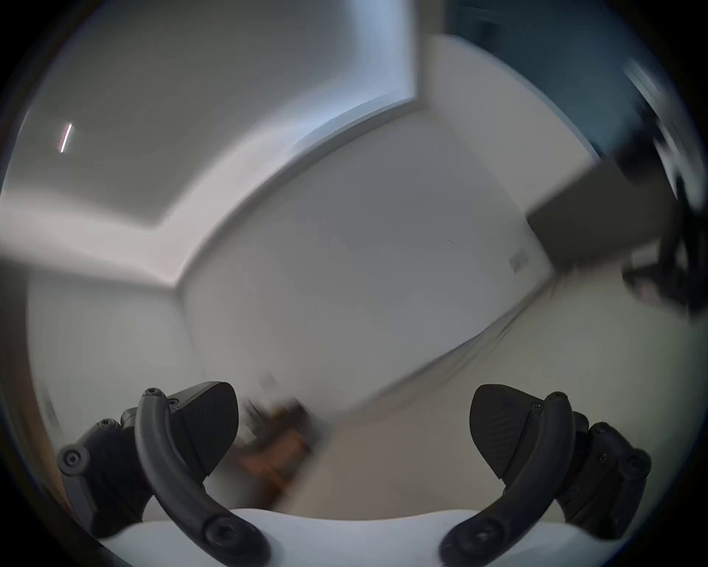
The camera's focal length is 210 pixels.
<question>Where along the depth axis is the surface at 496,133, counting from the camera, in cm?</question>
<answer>It's 100.4 cm away.</answer>
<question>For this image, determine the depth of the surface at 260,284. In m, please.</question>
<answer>Approximately 1.670 m.</answer>
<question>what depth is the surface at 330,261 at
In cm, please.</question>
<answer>It's roughly 154.1 cm from the lens.</answer>
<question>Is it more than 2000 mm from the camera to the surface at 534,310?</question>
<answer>no</answer>
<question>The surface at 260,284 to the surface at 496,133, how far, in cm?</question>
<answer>221.3 cm or so.</answer>
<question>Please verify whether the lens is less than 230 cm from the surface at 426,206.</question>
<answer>yes</answer>
